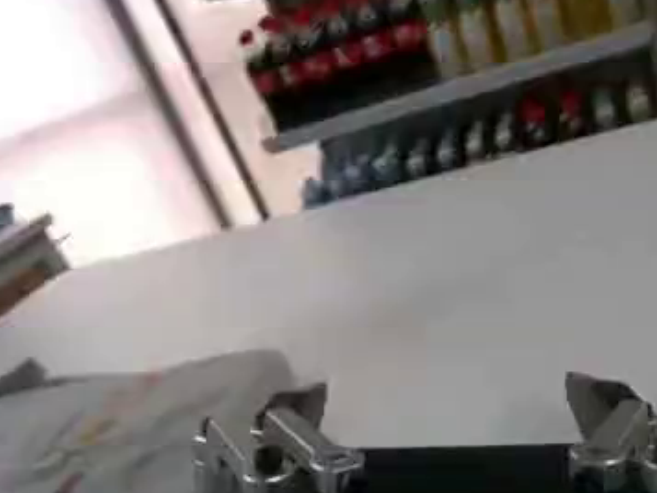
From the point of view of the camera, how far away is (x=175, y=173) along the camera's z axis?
2449 mm

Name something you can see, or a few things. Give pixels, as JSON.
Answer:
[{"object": "shirt", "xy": [113, 440]}]

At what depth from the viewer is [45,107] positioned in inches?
98.19

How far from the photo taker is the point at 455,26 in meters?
1.245

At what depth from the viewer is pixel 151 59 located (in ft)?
7.338

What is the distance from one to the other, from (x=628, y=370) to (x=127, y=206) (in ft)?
8.274

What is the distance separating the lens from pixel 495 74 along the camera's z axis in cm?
122.7

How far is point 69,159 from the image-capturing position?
258.2 centimetres

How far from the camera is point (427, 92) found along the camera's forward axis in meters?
1.294

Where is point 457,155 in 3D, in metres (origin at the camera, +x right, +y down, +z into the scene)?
(0.298, -0.209, 1.382)

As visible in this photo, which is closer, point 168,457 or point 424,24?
point 168,457

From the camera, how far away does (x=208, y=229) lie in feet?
8.277

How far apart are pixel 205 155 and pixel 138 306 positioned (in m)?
1.792

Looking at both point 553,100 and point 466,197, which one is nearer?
point 466,197

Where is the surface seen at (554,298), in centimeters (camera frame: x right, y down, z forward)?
(13.0, 3.0, 33.5)

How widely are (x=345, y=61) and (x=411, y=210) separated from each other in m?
0.882

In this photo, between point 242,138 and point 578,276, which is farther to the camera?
point 242,138

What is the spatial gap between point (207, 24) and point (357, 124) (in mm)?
959
